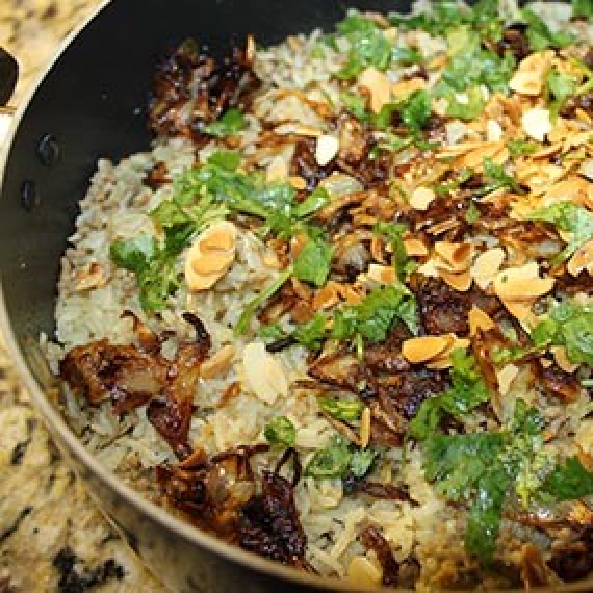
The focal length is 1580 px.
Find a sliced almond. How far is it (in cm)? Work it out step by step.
Location: (211, 254)
Endpoints: (190, 290), (229, 223)
Size in pixels = sqrt((229 - 190)^2 + (290 - 223)^2) = 78 px
Physical size ≈ 2.3 cm
Distance = focal length * physical size / size in pixels = 1580 * 2.3 / 78 = 46.6 cm
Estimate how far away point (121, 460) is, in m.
0.434
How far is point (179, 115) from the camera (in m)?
0.506
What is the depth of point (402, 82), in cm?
52.4
